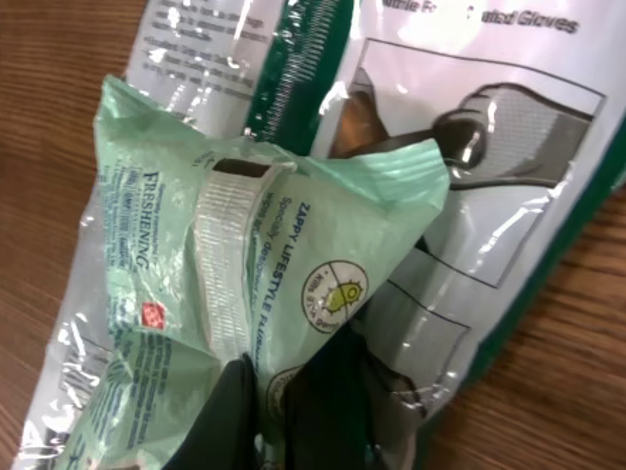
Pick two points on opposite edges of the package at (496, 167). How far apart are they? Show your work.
True size ≈ 5.8 cm
Endpoints: (339, 70), (584, 222)
Apparent size = √((584 - 339)² + (222 - 70)²) = 288 px
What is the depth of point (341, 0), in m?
0.104
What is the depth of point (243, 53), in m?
0.119
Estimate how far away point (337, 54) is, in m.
0.106
